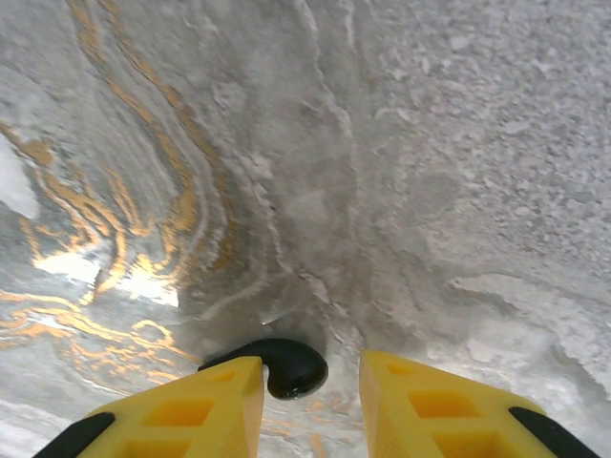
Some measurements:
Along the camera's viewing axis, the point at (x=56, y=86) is 73 mm out.
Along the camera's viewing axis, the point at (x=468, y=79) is 79 mm out.
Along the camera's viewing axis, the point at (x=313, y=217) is 86 mm out.
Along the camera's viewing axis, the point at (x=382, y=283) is 94 mm out.
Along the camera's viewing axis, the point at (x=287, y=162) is 82 mm out.
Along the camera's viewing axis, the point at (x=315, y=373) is 94 mm out.
